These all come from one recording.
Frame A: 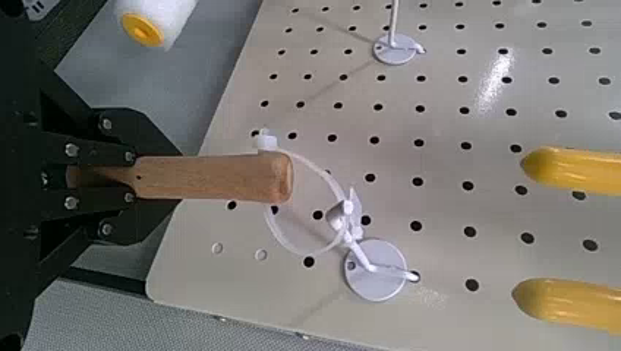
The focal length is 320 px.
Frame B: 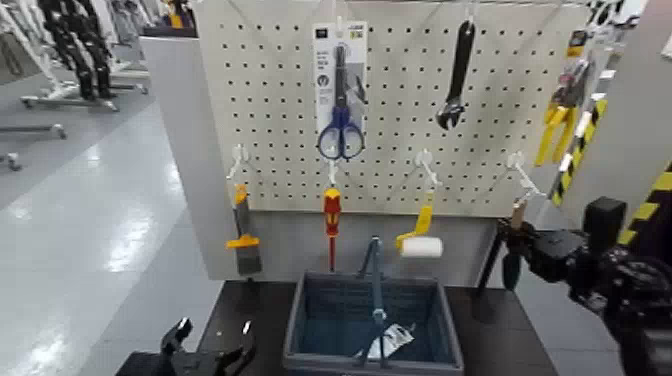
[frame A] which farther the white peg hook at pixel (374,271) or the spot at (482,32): The spot at (482,32).
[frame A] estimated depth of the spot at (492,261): 16.7 cm.
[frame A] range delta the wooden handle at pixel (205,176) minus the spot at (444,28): -14.9 cm.
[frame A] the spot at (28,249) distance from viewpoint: 6.8 cm.
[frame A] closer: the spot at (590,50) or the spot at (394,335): The spot at (394,335).
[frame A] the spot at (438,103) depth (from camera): 22.1 cm.
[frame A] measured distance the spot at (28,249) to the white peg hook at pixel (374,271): 14.4 cm.
